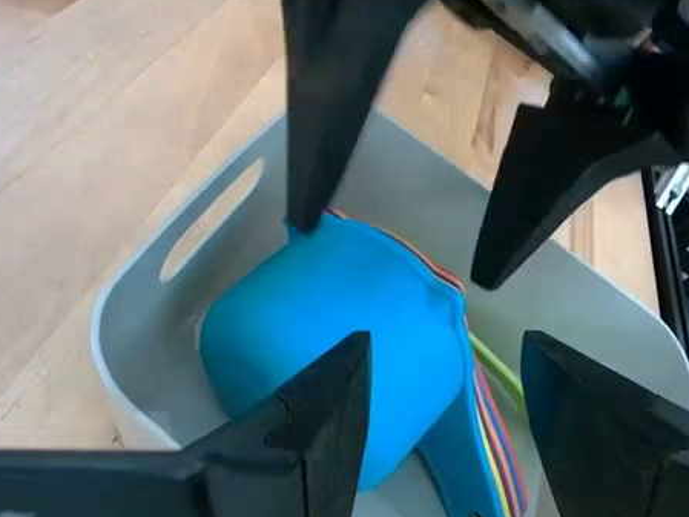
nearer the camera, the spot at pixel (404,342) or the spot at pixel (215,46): The spot at pixel (404,342)
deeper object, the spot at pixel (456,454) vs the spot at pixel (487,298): The spot at pixel (487,298)
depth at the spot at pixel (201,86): 0.28 m
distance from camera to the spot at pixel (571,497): 0.08 m
